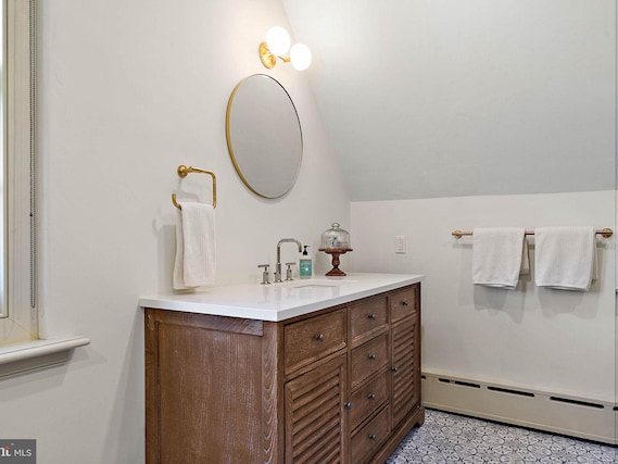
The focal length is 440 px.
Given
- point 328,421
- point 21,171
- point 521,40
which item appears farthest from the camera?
point 521,40

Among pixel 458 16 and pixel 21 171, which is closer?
pixel 21 171

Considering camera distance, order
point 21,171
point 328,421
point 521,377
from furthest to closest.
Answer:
point 521,377 > point 328,421 > point 21,171

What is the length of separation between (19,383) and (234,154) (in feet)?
3.81

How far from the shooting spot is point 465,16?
2.04 metres

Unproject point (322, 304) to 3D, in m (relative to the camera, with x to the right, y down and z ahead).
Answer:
(0.04, 0.24, 1.43)

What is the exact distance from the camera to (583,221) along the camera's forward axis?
90.7 inches

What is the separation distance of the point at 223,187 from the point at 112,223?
22.1 inches

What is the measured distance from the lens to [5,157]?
120 cm

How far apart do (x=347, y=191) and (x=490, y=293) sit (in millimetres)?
1097

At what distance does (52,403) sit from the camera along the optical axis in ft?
4.11

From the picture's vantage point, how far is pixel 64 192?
51.0 inches

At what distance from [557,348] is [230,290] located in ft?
6.00

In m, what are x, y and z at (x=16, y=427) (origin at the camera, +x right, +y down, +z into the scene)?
(-0.78, 0.52, 1.17)

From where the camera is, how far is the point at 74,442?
130 centimetres

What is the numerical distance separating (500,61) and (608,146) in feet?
2.25

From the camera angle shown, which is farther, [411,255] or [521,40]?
[411,255]

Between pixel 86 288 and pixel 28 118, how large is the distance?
20.5 inches

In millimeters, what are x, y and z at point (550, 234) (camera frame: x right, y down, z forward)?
(1275, 11, 2310)

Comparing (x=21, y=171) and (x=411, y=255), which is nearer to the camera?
(x=21, y=171)

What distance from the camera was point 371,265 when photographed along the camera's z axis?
2.92 m

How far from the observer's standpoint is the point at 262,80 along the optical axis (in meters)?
2.13

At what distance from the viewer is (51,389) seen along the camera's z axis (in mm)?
1251
